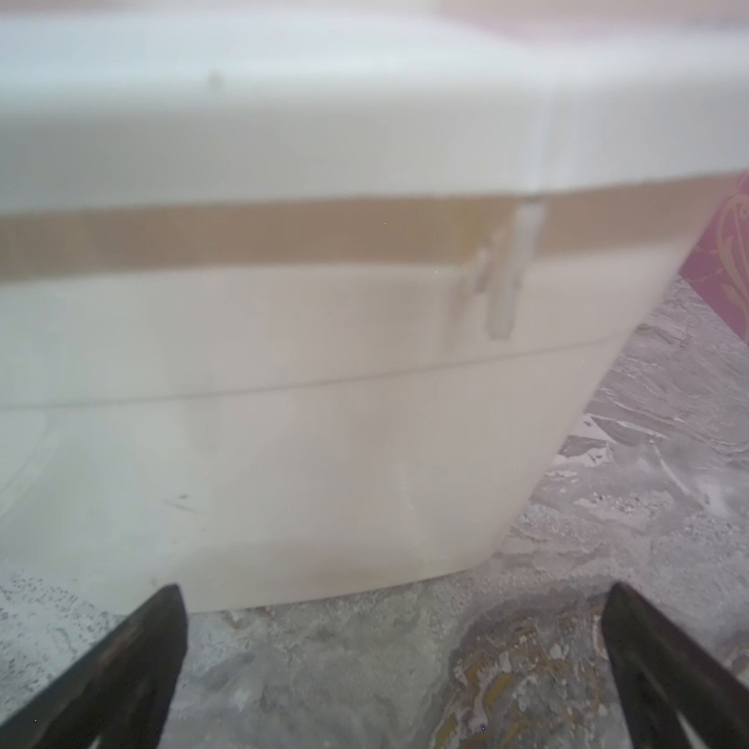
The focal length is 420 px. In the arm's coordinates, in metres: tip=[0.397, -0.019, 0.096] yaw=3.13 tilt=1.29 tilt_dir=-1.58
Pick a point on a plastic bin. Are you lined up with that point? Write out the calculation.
Plastic bin: pixel (227, 280)
Where the gripper would land if lowered straight down: (391, 704)
Error right in the picture ≈ -0.021 m
Error up in the picture ≈ 0.012 m
Picture right, in the arm's axes = (cos(yaw), sin(yaw)) = (cos(3.13), sin(3.13)) = (-1.000, 0.012)
Picture up, in the arm's axes = (-sin(yaw), cos(yaw)) = (-0.012, -1.000)
Move = error right · picture right + error up · picture up = -0.021 · (-1.000, 0.012) + 0.012 · (-0.012, -1.000) = (0.021, -0.012) m
Goal = tip + move = (0.397, -0.019) + (0.021, -0.012) = (0.418, -0.031) m
Distance to move = √(0.021² + (-0.012)²) = 0.024 m
Lined up (within 0.02 m)? 0.024 ≥ 0.02, so no
